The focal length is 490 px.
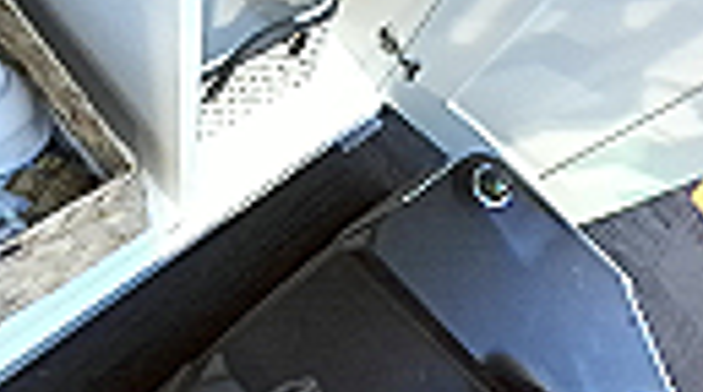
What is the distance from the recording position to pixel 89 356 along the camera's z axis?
2.198ft

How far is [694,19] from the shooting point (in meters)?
0.482

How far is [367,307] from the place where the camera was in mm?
562

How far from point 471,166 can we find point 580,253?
178mm

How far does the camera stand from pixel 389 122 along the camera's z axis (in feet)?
3.104

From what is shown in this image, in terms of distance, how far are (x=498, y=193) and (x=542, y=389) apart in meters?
0.231

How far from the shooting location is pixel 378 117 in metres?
0.944

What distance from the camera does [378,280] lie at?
0.571m

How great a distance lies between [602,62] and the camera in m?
0.577

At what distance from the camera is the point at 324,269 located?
0.577 m

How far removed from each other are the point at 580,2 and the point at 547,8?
41 mm

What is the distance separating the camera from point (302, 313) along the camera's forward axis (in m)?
0.550

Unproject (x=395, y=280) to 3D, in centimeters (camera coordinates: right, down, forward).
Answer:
(4.9, 9.5, 54.8)

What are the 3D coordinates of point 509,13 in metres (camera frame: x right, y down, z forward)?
(0.204, -0.235, 0.620)

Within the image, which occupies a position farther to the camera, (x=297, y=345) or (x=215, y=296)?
(x=215, y=296)

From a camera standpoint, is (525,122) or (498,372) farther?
(525,122)

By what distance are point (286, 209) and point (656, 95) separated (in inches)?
21.94

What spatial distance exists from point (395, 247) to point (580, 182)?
13.72 inches

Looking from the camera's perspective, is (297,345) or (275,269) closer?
(297,345)

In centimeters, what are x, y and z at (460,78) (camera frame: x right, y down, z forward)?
(16.9, -18.2, 75.1)

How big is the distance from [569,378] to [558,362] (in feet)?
0.067
